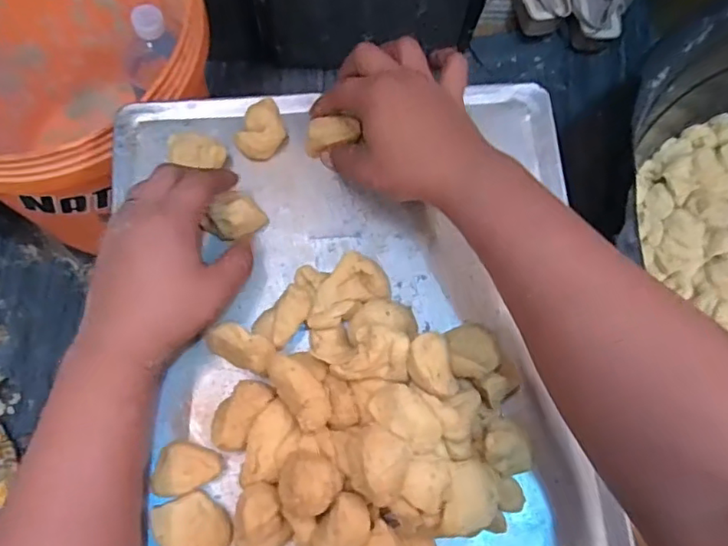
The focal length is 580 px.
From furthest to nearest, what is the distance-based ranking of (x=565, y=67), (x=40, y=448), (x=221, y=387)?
(x=565, y=67) → (x=221, y=387) → (x=40, y=448)

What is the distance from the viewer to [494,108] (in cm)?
46.4

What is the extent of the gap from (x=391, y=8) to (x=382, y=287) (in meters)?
0.50

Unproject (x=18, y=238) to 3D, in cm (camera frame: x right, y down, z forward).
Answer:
(-47.1, -4.7, 76.7)

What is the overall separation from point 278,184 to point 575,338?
23.8 cm

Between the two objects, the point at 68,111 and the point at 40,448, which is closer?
the point at 40,448

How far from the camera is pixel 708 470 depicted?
25.0 cm

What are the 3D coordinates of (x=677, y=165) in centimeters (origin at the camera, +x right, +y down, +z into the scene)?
(40.3, -13.8, 77.5)

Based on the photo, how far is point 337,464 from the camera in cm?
34.1

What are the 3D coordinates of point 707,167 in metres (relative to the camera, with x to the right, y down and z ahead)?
(0.443, -0.135, 0.777)

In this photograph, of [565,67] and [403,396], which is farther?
[565,67]

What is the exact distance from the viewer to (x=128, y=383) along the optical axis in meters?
0.31

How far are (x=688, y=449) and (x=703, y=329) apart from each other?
0.06m

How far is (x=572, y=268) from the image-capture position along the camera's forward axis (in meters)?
0.30

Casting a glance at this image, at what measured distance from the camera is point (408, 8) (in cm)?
75.3

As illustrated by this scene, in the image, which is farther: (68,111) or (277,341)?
(68,111)

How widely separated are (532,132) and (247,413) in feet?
0.97

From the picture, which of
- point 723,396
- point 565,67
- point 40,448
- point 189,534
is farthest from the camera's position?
point 565,67

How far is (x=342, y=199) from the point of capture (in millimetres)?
428

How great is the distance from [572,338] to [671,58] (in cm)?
45.5

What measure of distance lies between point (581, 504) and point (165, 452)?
270mm

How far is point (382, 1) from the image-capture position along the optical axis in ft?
2.45

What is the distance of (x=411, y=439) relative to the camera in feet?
1.11
